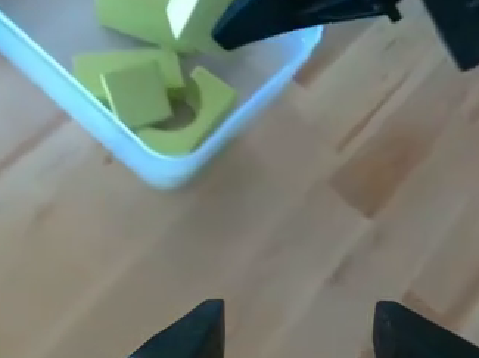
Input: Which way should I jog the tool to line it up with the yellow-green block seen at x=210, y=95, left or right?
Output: Left.
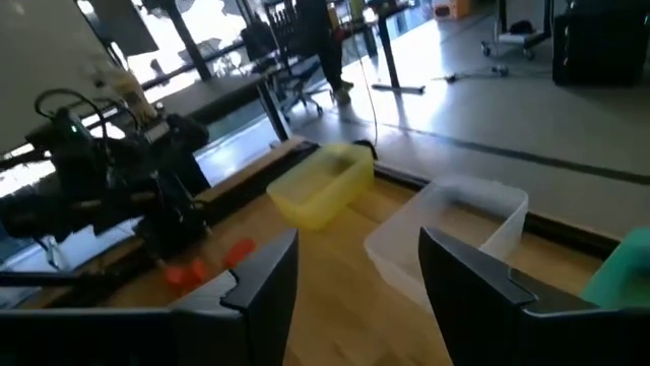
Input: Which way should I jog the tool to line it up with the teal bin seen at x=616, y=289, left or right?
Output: Right.
